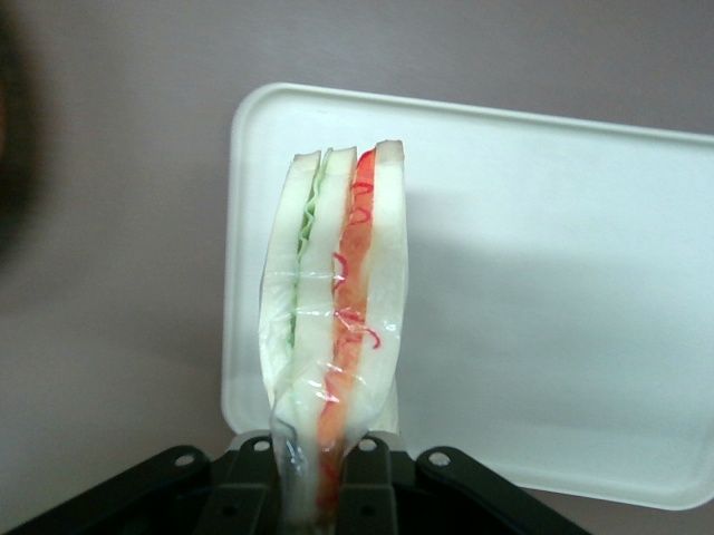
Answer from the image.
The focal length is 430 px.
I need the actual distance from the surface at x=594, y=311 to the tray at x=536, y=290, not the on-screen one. My estimate is 1.7in.
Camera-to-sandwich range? Somewhere near 5.4in.
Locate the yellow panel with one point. I can't spot any yellow panel.
